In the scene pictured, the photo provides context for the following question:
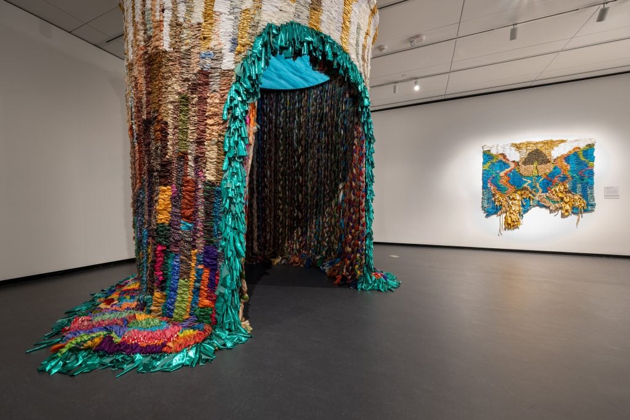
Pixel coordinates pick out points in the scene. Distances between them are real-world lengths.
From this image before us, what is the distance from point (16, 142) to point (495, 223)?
224 inches

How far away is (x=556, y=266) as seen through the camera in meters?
3.07

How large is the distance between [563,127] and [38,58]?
618 cm

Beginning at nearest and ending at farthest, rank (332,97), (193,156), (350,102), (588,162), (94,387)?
1. (94,387)
2. (193,156)
3. (350,102)
4. (332,97)
5. (588,162)

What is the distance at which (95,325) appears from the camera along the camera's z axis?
4.33 feet

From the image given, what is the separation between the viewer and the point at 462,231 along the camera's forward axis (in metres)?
4.36

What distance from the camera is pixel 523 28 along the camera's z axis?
264 cm

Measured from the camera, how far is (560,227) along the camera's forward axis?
383 centimetres

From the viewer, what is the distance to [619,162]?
3613 millimetres

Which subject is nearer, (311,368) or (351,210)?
(311,368)

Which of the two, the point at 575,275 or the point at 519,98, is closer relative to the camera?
the point at 575,275

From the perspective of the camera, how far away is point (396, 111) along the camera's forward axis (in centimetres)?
478

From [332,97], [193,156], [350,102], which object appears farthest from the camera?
[332,97]

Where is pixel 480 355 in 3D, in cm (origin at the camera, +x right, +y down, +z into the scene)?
(75, 66, 124)

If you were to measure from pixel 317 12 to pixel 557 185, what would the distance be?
418 cm

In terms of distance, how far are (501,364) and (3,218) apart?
11.9ft

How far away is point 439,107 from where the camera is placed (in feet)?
14.8

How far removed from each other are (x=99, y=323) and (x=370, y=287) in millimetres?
1724

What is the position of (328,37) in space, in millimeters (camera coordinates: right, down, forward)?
(83, -1028, 1626)

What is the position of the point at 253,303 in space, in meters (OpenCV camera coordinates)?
(-0.42, 0.64, 1.86)

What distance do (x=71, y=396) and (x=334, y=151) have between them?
2344 mm

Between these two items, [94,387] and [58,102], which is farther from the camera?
[58,102]

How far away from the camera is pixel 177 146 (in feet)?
4.42
